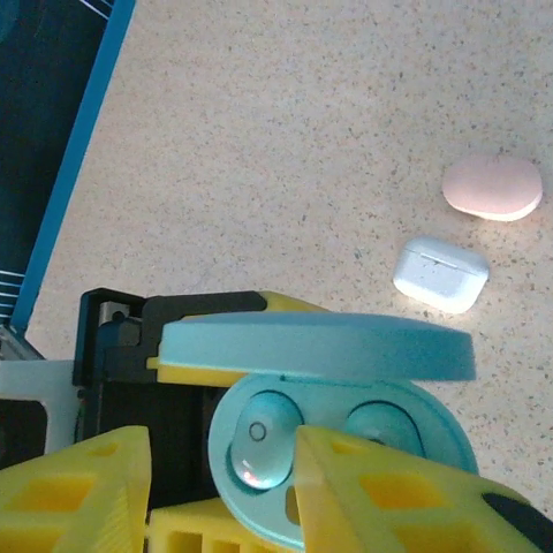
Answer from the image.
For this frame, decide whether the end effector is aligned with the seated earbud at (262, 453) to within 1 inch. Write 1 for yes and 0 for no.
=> 1
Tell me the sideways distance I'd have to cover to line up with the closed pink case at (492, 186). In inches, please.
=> right 7 inches
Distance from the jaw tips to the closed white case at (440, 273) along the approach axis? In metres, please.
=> about 0.21 metres
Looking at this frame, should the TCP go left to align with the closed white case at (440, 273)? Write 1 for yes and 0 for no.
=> 0
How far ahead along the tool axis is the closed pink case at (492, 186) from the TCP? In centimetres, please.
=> about 23 centimetres
